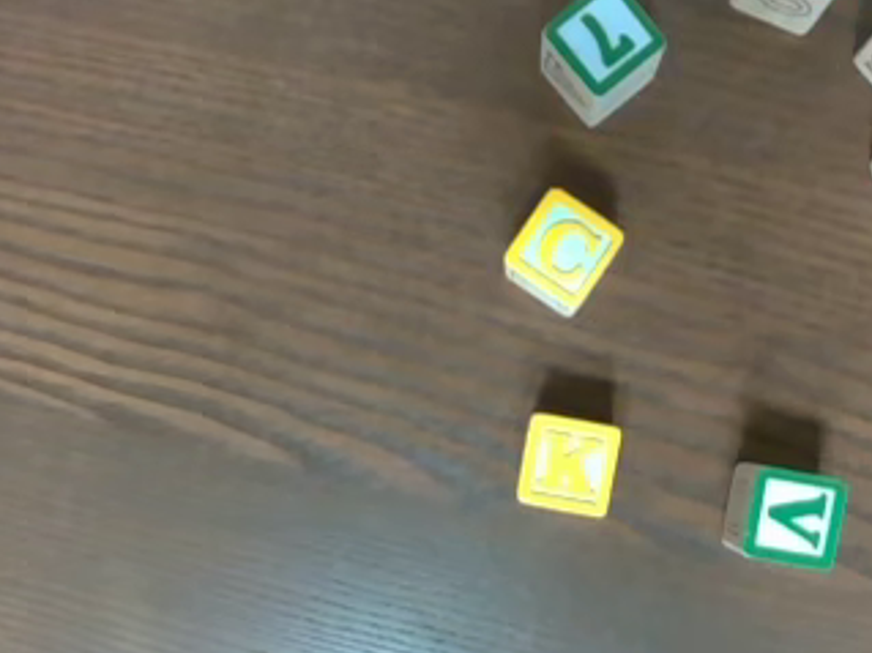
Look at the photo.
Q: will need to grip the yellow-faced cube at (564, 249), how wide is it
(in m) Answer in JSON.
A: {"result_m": 0.029}
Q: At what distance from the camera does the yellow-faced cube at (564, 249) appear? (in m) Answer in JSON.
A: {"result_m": 0.291}
